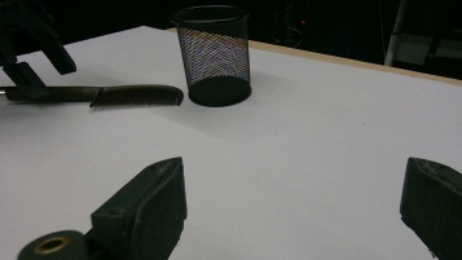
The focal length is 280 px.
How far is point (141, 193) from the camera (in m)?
0.071
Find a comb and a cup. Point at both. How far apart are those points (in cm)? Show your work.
Comb: at (149, 93), depth ≈ 36.1 cm
Cup: at (210, 25), depth ≈ 28.3 cm
Difference across the image ≈ 10.8 cm
Depth difference = 36.1 - 28.3 = 7.8 cm
Total distance = √(difference across the image² + depth difference²) = √(10.8² + 7.8²) = 13.3 cm
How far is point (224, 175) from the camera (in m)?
0.246
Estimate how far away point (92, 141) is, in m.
0.286
